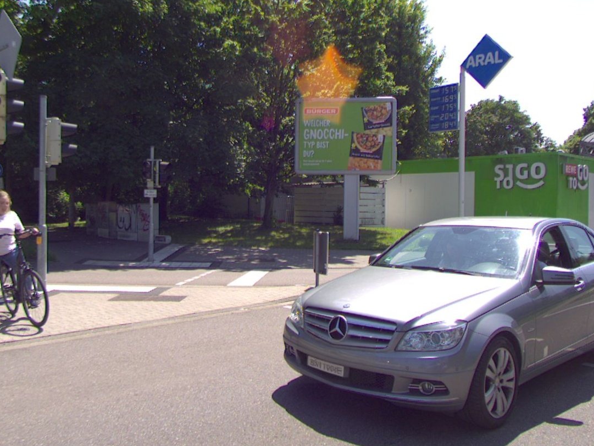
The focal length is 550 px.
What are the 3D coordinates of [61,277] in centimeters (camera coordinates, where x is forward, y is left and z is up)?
(1151, 514, -116)

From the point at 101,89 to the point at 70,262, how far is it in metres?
6.92

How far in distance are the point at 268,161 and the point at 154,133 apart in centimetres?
596

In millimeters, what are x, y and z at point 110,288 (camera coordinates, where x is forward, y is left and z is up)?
(9884, 3473, -1183)

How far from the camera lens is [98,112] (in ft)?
62.9

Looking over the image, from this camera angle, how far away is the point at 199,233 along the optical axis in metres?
23.0

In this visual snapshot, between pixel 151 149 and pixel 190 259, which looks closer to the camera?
pixel 190 259

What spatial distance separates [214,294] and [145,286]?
1749 mm

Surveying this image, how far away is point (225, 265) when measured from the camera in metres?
15.8

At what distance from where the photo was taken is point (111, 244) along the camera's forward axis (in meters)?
19.3

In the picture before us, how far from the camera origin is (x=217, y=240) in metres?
20.9

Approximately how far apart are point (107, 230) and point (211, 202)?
53.5 feet

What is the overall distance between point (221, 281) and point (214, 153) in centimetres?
862

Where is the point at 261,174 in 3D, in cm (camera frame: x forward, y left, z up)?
(2833, 187, 242)

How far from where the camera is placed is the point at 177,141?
19411 mm

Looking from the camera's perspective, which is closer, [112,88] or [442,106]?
[112,88]

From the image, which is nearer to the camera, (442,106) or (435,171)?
(442,106)

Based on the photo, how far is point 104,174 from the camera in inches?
776

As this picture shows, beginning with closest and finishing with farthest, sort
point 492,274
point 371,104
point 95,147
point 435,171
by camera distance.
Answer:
1. point 492,274
2. point 95,147
3. point 371,104
4. point 435,171

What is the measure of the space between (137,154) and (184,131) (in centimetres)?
186

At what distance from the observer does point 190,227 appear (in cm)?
2502

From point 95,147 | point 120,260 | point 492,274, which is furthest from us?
point 95,147

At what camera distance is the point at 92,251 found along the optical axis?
17.8 m
